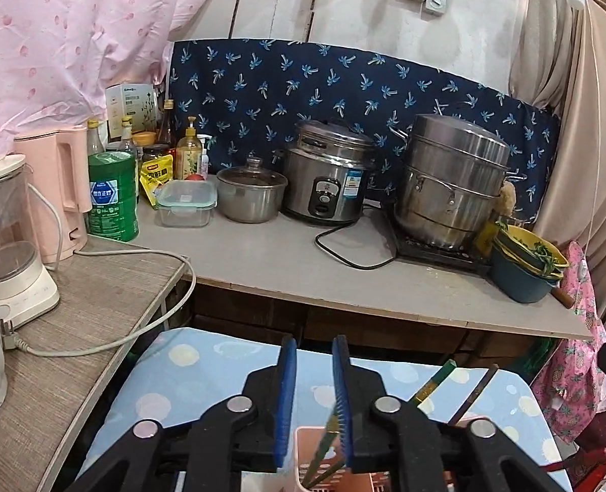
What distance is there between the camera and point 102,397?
329 millimetres

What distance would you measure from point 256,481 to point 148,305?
28.9 centimetres

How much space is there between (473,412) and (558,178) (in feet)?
3.033

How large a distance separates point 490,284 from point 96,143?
45.16 inches

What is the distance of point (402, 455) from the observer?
0.051 metres

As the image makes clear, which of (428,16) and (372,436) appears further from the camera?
(428,16)

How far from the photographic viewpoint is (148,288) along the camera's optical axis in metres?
0.452

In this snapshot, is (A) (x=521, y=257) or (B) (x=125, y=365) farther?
(A) (x=521, y=257)

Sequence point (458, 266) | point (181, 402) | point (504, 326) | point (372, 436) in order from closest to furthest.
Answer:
point (372, 436) → point (181, 402) → point (504, 326) → point (458, 266)

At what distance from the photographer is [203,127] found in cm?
104.2

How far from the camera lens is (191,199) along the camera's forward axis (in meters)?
0.701

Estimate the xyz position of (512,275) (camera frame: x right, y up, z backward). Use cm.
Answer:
(53.0, -6.8, -65.7)

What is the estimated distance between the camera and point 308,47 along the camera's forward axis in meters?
0.863

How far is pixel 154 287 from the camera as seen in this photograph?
457mm

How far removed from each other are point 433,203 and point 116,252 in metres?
0.701

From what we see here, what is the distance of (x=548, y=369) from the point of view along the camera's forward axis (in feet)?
2.302

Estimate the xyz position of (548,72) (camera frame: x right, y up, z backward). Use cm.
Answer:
(90.0, 67.1, -74.6)

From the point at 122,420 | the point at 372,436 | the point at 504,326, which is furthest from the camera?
the point at 504,326

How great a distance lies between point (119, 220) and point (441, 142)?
2.418 ft

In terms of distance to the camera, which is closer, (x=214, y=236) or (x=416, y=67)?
(x=214, y=236)

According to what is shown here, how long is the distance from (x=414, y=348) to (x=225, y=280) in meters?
0.496

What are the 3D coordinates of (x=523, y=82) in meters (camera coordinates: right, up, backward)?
(0.845, 0.654, -0.858)

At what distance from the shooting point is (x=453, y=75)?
84.6 centimetres
